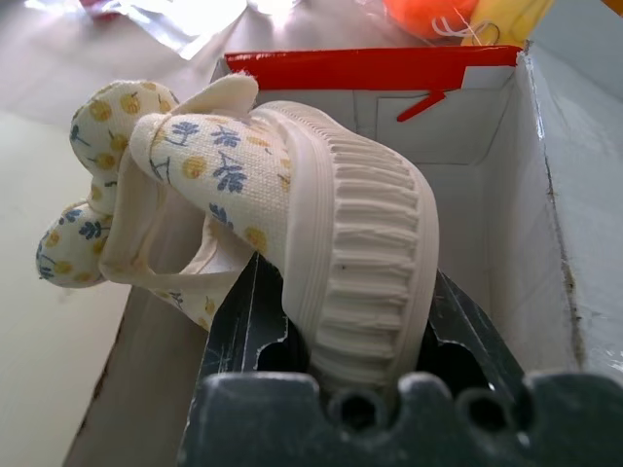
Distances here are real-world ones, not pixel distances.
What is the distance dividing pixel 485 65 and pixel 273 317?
0.541ft

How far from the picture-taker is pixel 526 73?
0.158 metres

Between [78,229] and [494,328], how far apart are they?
0.386 ft

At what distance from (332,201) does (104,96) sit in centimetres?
7.4

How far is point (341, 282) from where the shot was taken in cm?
5.8

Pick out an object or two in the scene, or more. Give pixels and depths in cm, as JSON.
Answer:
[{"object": "cream shoe", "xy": [320, 243], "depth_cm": 5.9}]

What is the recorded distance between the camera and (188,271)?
129mm

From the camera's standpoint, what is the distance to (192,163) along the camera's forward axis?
0.077 meters

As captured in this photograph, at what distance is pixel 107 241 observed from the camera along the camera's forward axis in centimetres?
11.9

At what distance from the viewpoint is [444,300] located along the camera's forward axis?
0.065 metres

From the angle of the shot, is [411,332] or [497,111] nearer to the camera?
[411,332]

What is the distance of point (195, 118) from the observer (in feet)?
0.276

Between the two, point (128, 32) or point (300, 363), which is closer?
point (300, 363)

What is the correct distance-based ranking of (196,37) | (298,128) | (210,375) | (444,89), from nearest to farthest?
(210,375) → (298,128) → (444,89) → (196,37)

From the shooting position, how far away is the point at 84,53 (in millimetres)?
358

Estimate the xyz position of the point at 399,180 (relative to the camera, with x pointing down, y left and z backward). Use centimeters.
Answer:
(-0.9, -1.6, -6.6)

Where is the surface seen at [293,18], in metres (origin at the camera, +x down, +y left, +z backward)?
(-0.198, 0.013, -0.353)
